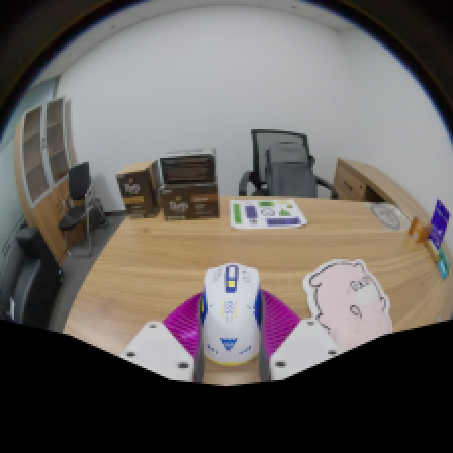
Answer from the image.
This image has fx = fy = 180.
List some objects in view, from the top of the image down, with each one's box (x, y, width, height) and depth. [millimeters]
- black office chair: [239, 129, 99, 71]; 1053 mm
- gray backpack: [265, 142, 53, 56]; 1055 mm
- brown cardboard box: [117, 162, 43, 56]; 426 mm
- brown cardboard box: [160, 182, 60, 38]; 438 mm
- white sticker sheet: [231, 198, 76, 31]; 487 mm
- pink pig mouse pad: [303, 259, 89, 93]; 252 mm

